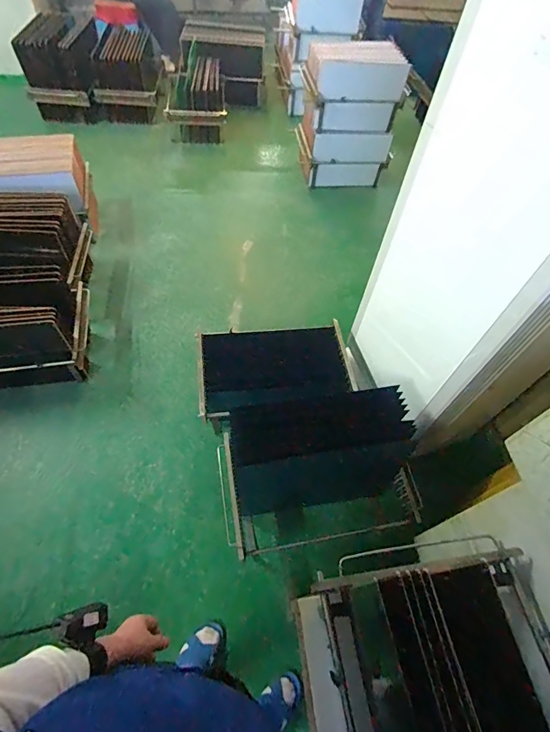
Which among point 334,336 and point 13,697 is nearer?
point 13,697

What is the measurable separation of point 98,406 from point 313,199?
6.441 feet

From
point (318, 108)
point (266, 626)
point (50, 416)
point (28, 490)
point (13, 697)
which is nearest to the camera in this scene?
point (13, 697)

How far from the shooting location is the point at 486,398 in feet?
4.859

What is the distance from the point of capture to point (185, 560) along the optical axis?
1.378 m

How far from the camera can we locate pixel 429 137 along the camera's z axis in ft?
3.378

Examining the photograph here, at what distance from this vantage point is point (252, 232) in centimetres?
252.4

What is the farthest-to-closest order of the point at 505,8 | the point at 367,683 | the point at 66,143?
the point at 66,143 > the point at 505,8 > the point at 367,683

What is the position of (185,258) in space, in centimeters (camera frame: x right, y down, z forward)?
(-52.0, -62.3, 231.1)

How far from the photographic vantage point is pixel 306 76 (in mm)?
2395

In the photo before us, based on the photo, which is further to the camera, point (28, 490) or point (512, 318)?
point (28, 490)

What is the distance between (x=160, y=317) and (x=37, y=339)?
1.947 feet

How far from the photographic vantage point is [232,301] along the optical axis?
215.5cm

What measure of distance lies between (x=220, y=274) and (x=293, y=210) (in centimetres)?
79.4

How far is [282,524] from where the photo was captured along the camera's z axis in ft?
4.841

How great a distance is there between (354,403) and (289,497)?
433 mm

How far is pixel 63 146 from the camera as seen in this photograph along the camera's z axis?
2073mm

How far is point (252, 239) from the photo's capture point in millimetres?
2470

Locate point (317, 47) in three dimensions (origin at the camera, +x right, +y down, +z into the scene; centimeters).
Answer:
(23.8, -178.6, 222.3)

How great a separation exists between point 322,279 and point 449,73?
1327 mm

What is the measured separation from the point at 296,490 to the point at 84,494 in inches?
31.42

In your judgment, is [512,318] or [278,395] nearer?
[512,318]

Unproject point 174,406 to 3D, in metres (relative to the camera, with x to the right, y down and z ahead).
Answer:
(-0.439, 0.176, 1.743)
